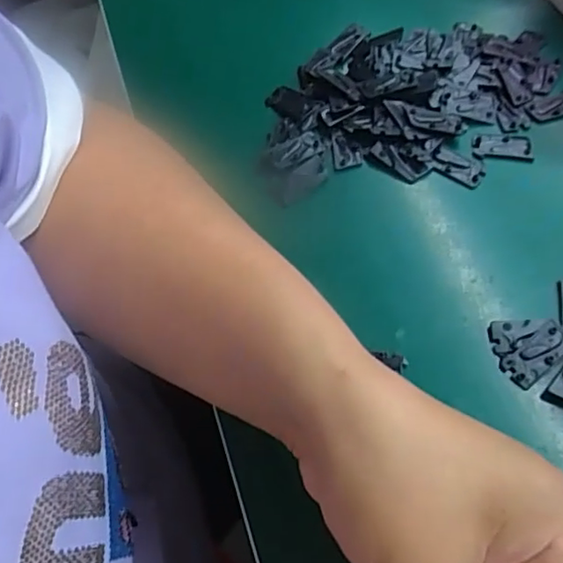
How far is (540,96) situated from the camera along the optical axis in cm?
35.9

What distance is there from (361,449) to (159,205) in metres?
0.13

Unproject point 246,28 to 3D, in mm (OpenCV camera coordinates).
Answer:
(-29, -210, 484)

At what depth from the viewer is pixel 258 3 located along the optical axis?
1.534 ft

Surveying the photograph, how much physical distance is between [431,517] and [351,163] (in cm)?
22.0

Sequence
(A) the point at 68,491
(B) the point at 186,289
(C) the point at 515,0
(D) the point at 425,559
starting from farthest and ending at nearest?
1. (C) the point at 515,0
2. (B) the point at 186,289
3. (A) the point at 68,491
4. (D) the point at 425,559

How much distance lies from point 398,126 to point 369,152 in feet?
0.07

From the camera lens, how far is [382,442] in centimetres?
18.6

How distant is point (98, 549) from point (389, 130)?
10.28 inches

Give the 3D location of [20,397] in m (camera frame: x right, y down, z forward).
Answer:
(-0.084, 0.037, 0.186)

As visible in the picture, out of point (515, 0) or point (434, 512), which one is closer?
point (434, 512)

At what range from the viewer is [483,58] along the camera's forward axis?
36.8cm

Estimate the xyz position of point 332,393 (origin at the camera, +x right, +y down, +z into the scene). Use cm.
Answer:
(1.7, 3.8, 19.6)

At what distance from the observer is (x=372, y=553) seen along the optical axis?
181 millimetres

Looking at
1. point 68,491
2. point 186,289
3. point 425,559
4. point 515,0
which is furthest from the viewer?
point 515,0

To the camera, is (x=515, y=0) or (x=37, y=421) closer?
(x=37, y=421)

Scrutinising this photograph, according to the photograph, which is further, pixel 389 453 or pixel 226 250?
pixel 226 250

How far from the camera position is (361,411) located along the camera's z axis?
0.19 metres

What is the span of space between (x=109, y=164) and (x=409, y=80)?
196 millimetres

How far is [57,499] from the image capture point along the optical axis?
19.4 cm

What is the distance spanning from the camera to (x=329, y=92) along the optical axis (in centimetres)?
36.7

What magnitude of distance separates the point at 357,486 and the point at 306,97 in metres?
0.26

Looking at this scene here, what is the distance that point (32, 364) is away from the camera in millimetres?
192
